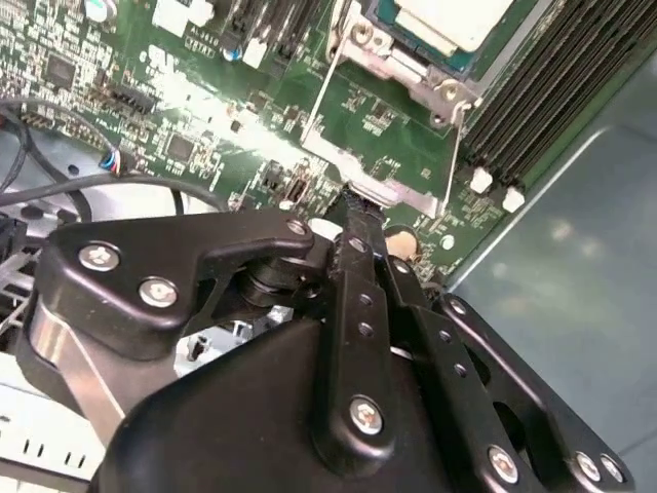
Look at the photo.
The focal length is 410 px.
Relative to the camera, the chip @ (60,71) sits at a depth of 178 mm.
